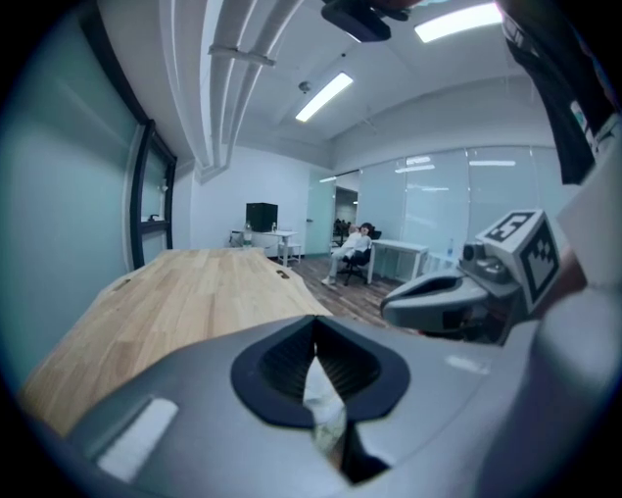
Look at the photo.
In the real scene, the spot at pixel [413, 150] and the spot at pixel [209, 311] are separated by 3.62 m, point to point.
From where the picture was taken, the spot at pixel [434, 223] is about 2.09 m away.
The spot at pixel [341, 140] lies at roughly 3.70 m from the camera.
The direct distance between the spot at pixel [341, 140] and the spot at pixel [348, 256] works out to 3.61 m.
